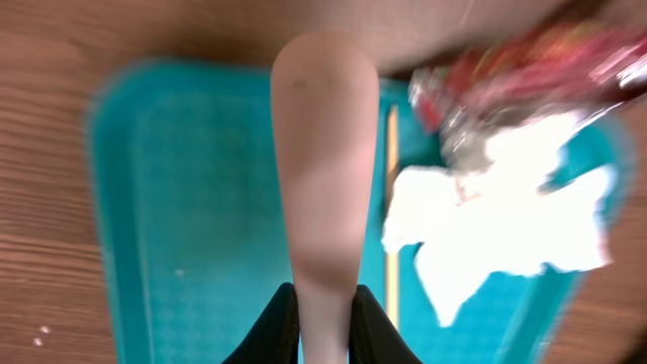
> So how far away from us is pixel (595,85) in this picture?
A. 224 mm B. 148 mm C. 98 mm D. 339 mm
B
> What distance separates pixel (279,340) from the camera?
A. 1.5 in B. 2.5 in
B
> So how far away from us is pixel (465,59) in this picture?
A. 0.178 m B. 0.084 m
A
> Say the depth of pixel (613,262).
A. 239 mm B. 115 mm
A
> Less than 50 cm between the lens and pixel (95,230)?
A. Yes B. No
A
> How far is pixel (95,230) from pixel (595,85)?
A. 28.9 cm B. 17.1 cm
A
